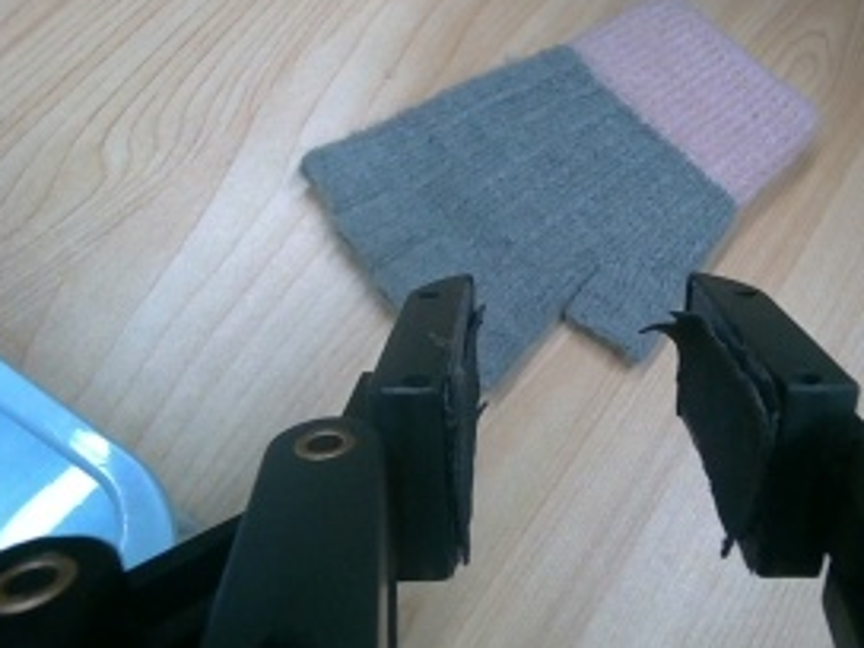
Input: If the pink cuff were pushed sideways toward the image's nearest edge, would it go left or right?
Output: right
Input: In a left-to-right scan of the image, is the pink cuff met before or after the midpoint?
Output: after
